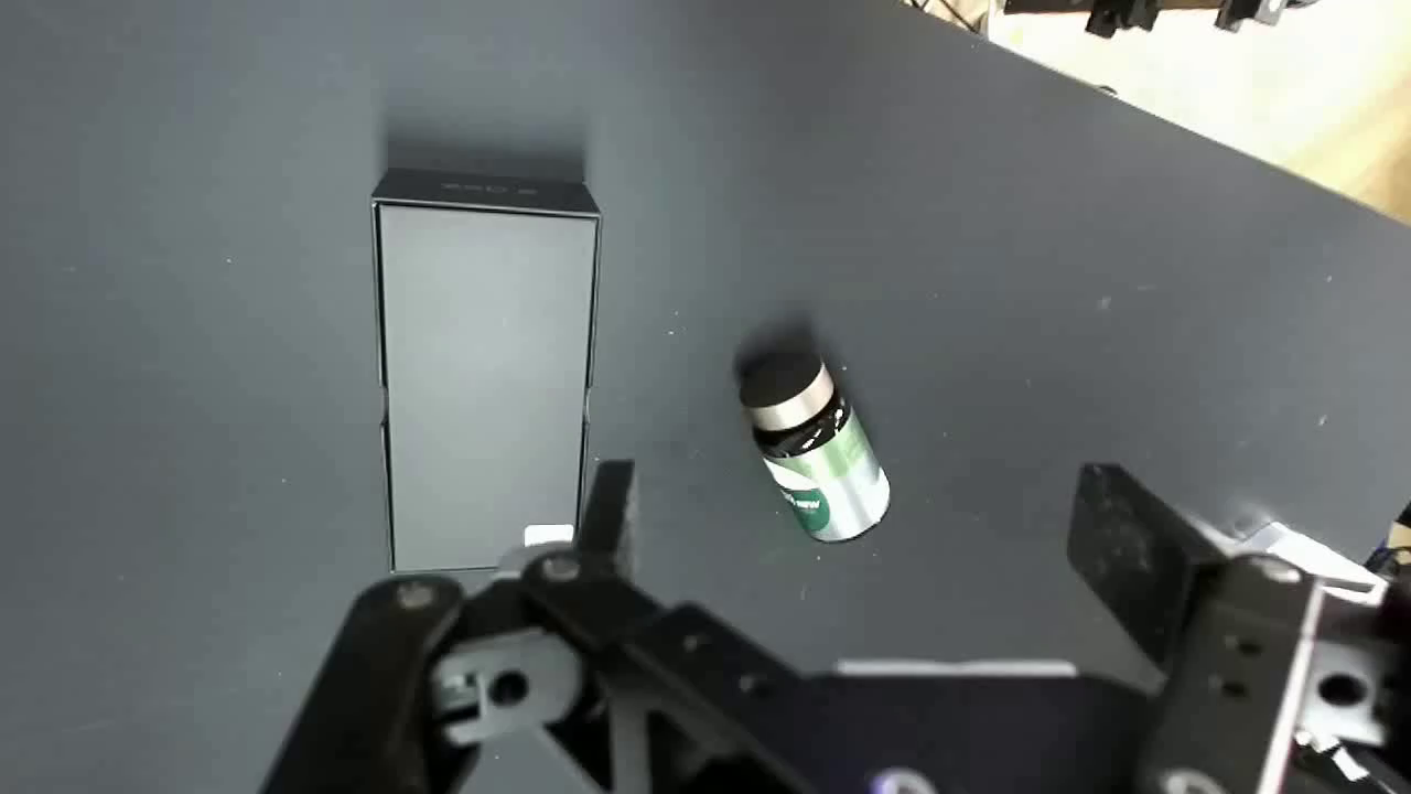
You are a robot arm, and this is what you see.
At full length, the bottle measures close to 12.8 cm.
The z-distance from the camera to the bottle is 49.4 cm.
Along the camera's viewing axis, the bronze-grey cap is 48.9 cm out.
In reality, the bronze-grey cap is 5.3 cm wide.
The real width of the bottle is roughly 6.4 cm.
